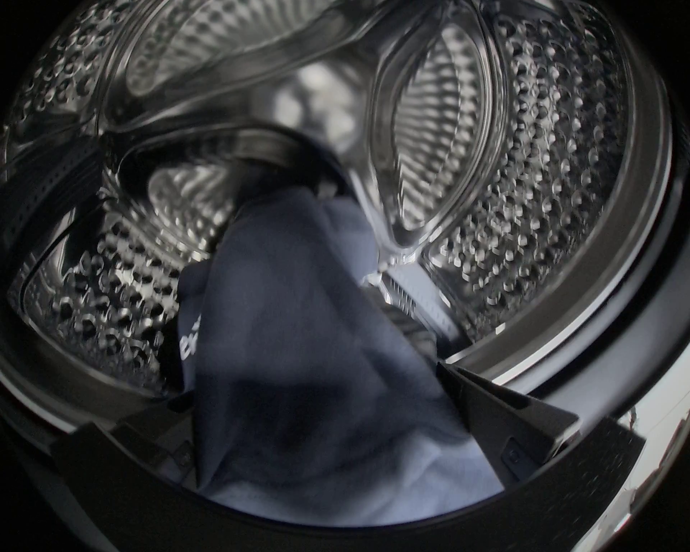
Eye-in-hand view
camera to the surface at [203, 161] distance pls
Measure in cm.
The surface at [203, 161] sits about 14.4 centimetres away.
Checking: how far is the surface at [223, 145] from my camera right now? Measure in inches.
5.4 inches, roughly.
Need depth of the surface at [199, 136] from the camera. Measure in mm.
The depth is 118 millimetres.
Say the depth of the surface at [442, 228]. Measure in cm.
It's about 28.2 centimetres away.
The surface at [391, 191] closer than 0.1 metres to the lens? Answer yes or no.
No.
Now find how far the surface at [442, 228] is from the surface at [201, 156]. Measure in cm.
roughly 34.0 centimetres
